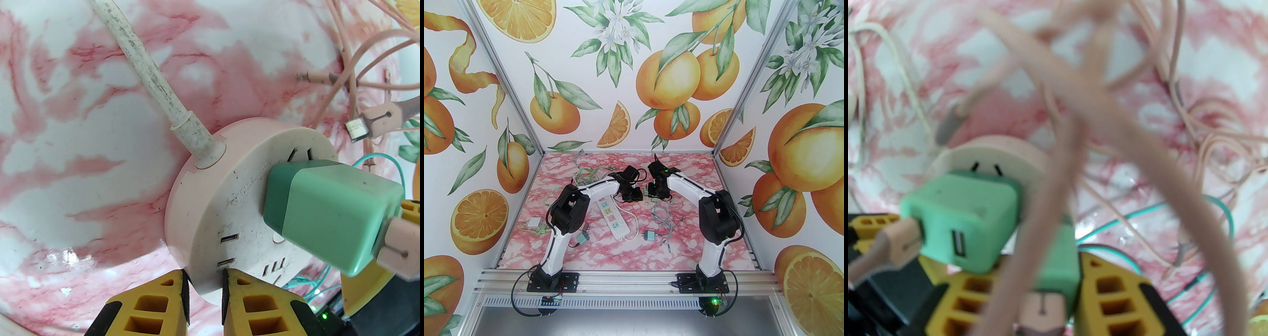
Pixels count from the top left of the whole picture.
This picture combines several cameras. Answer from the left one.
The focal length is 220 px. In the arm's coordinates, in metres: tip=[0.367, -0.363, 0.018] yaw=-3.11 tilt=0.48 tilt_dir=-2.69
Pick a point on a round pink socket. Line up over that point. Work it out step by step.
Round pink socket: pixel (230, 183)
Where the gripper would land: (192, 270)
Gap right in the picture ≈ 0.009 m
Gap up in the picture ≈ 0.045 m
Picture right, in the arm's axes = (cos(yaw), sin(yaw)) = (cos(-3.11), sin(-3.11)) = (-1.000, -0.032)
Picture up, in the arm's axes = (-sin(yaw), cos(yaw)) = (0.032, -1.000)
Move = gap right * picture right + gap up * picture up = 0.009 * (-1.000, -0.032) + 0.045 * (0.032, -1.000) = (-0.008, -0.045) m
New position = tip + move = (0.367, -0.363) + (-0.008, -0.045) = (0.359, -0.408) m
Distance to move = sqrt((-0.008)^2 + (-0.045)^2) = 0.046 m
Lined up before the move (within 0.02 m)? 0.046 >= 0.02, so no
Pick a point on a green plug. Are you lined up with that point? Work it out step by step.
Green plug: pixel (328, 213)
Where the gripper would land: (192, 270)
Gap right in the picture ≈ 0.030 m
Gap up in the picture ≈ 0.039 m
Picture right, in the arm's axes = (cos(yaw), sin(yaw)) = (cos(-3.11), sin(-3.11)) = (-1.000, -0.032)
Picture up, in the arm's axes = (-sin(yaw), cos(yaw)) = (0.032, -1.000)
Move = gap right * picture right + gap up * picture up = 0.030 * (-1.000, -0.032) + 0.039 * (0.032, -1.000) = (-0.029, -0.040) m
New position = tip + move = (0.367, -0.363) + (-0.029, -0.040) = (0.338, -0.403) m
Distance to move = sqrt((-0.029)^2 + (-0.040)^2) = 0.049 m
Lined up (within 0.02 m)? 0.049 >= 0.02, so no
